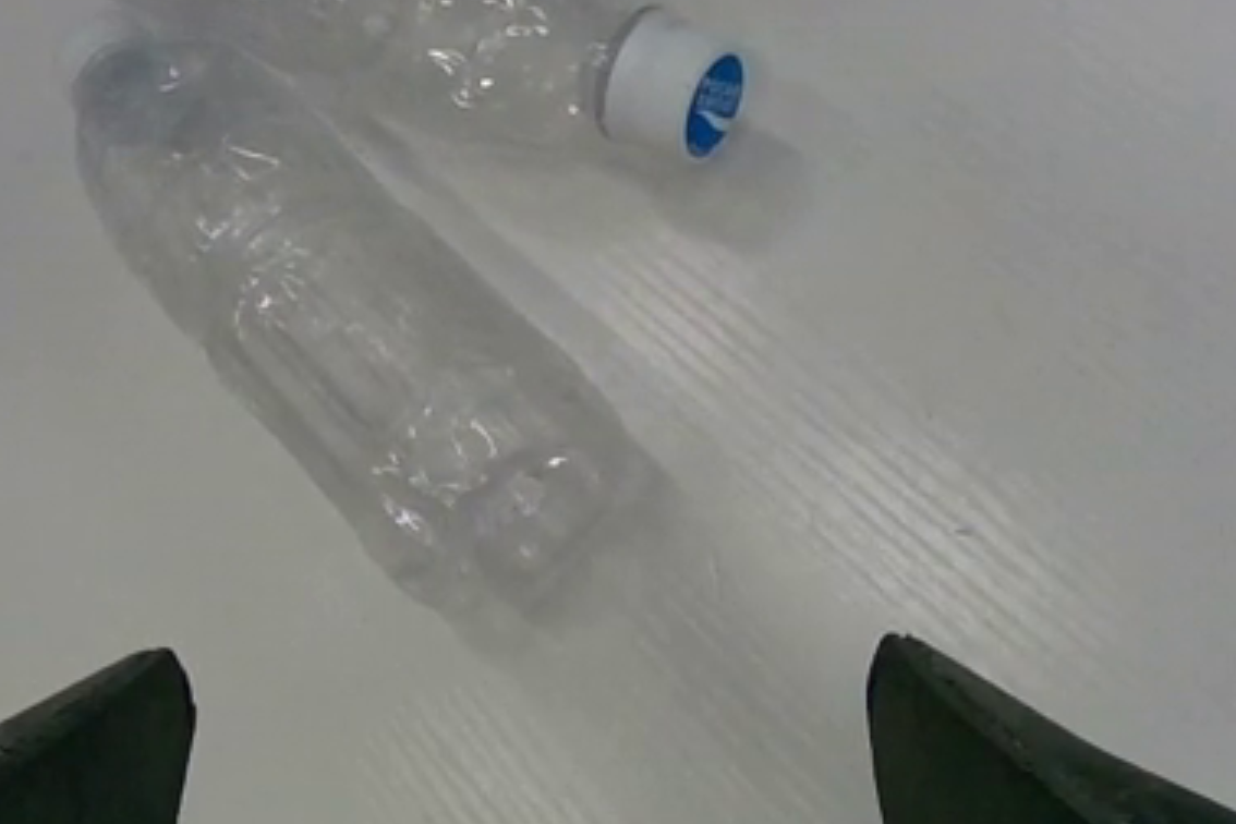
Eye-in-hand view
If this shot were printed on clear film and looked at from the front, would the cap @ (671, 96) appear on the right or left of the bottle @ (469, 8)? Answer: right
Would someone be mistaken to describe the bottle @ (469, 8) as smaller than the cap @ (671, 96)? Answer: yes
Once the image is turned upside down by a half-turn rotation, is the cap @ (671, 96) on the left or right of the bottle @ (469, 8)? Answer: left
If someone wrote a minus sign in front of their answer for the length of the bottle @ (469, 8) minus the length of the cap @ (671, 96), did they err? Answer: yes
